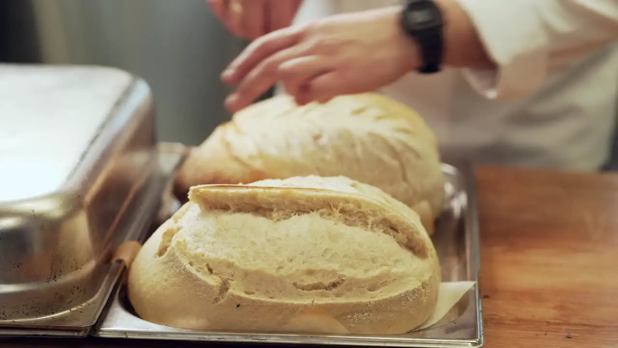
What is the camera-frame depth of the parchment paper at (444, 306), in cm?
70.1
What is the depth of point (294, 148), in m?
0.85
